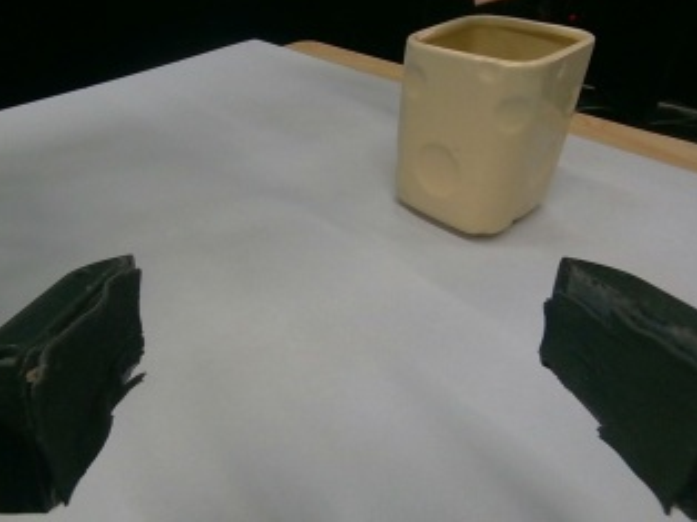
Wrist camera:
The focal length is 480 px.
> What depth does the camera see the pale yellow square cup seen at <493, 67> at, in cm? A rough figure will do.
Approximately 23 centimetres.
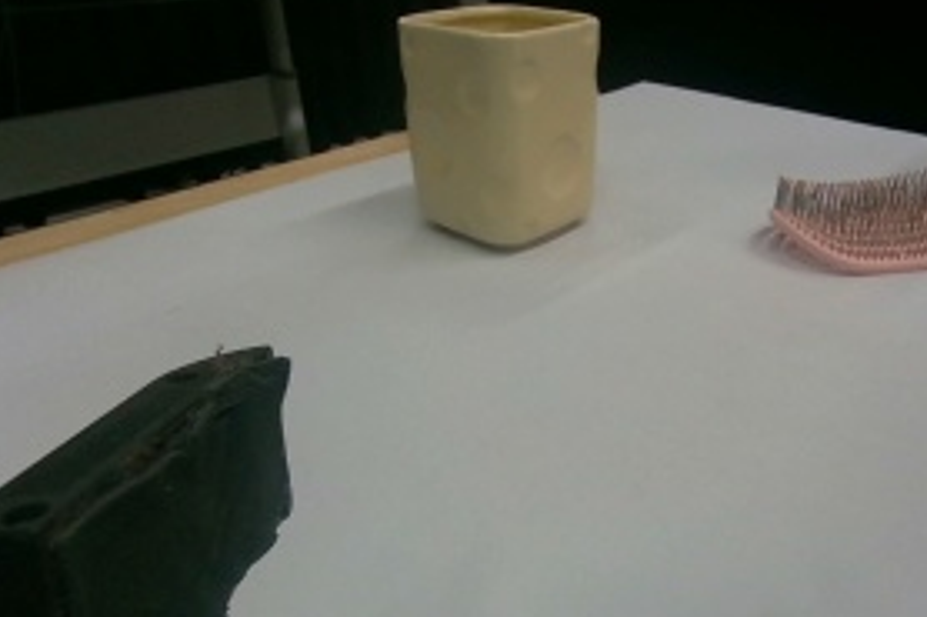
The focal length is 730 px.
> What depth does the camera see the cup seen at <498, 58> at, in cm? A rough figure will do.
Approximately 33 centimetres.
